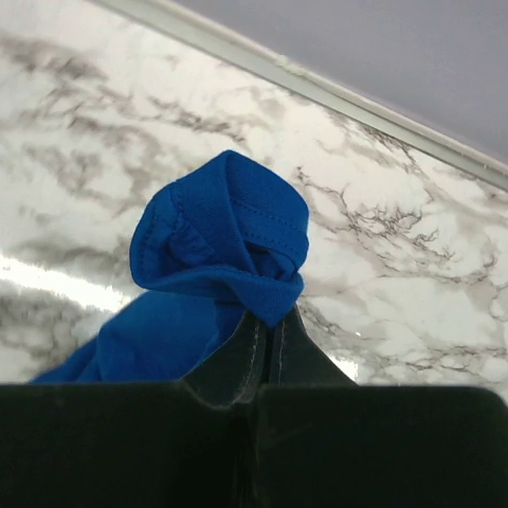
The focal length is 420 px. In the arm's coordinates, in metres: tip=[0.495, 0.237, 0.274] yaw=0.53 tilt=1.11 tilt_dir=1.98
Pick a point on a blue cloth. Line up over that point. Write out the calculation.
Blue cloth: at (220, 243)
Spot straight below the gripper: (275, 311)
Offset right in the picture ≈ -0.021 m
Offset up in the picture ≈ 0.017 m
Picture right, in the arm's axes = (cos(yaw), sin(yaw)) = (cos(0.53), sin(0.53)) = (0.863, 0.506)
Picture up, in the arm's axes = (-sin(yaw), cos(yaw)) = (-0.506, 0.863)
Move = offset right × picture right + offset up × picture up = -0.021 × (0.863, 0.506) + 0.017 × (-0.506, 0.863) = (-0.027, 0.004) m
New position = tip + move = (0.495, 0.237) + (-0.027, 0.004) = (0.468, 0.241) m
Length of the move = √((-0.027)² + 0.004²) = 0.027 m
Lined up already (within 0.02 m)? 0.027 ≥ 0.02, so no
